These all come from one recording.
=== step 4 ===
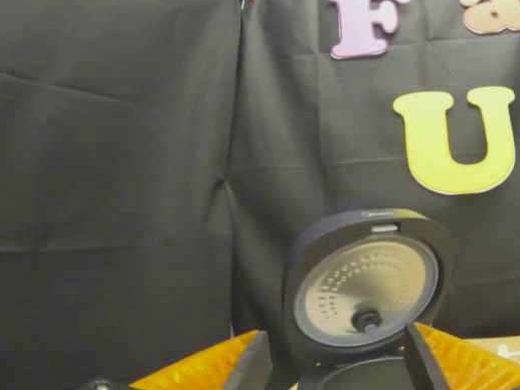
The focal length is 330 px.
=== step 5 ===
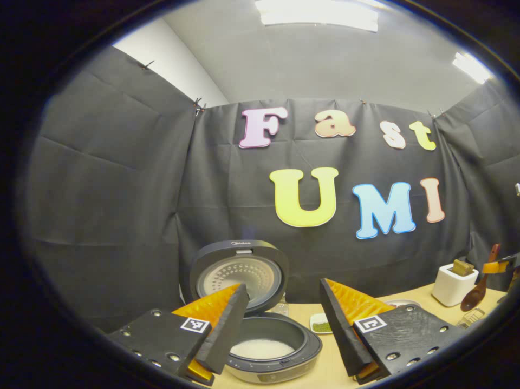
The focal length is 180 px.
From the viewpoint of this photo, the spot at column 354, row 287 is 66.1 centimetres away.
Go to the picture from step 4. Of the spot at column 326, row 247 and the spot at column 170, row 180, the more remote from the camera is the spot at column 170, row 180.
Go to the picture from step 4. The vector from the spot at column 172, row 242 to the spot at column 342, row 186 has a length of 52.5 centimetres.
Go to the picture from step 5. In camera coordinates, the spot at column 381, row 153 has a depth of 83.2 centimetres.
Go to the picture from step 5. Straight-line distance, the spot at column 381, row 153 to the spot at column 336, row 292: 105.5 centimetres.
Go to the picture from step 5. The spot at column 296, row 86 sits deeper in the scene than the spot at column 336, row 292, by 224.8 centimetres.
